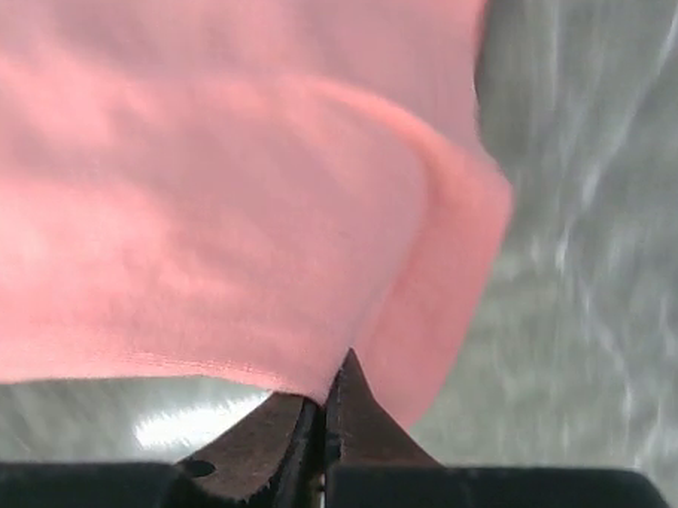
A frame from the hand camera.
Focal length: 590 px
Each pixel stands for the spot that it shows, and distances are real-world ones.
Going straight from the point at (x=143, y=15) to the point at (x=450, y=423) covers 12.6in.
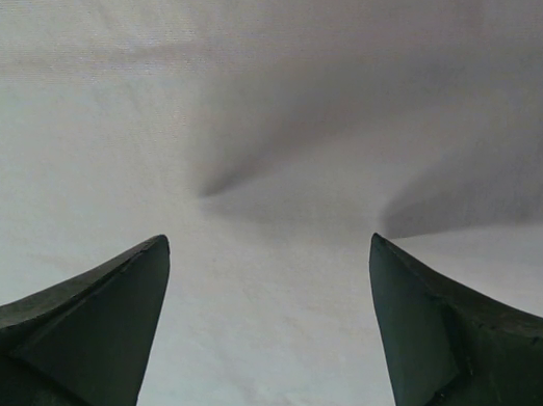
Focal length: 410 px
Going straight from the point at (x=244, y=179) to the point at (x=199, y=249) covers 1.9in.
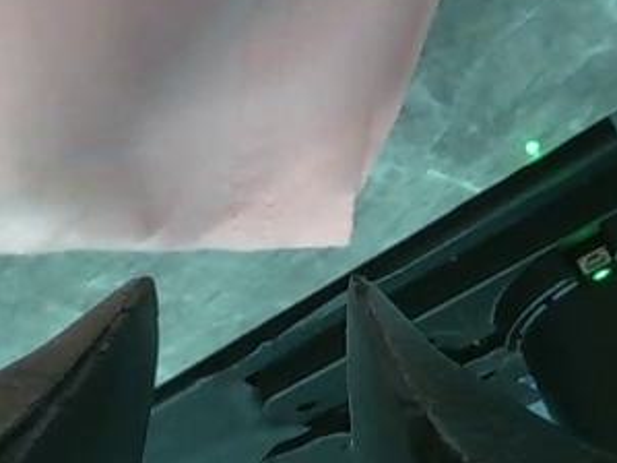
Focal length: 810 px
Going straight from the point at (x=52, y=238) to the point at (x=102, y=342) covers 2.2in.
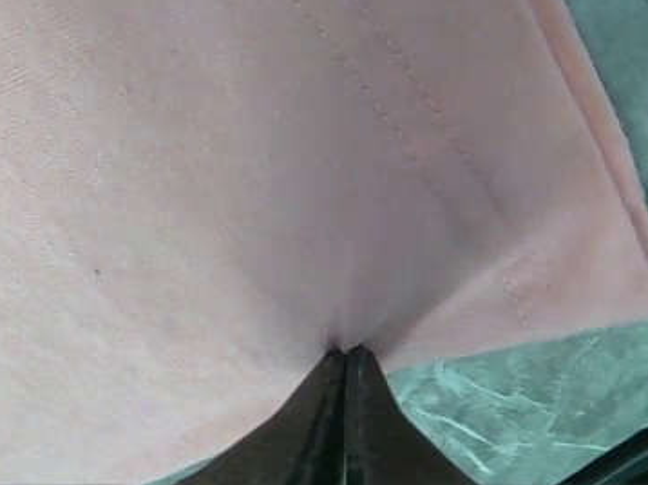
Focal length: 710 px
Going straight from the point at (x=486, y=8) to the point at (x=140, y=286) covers 3.0in.
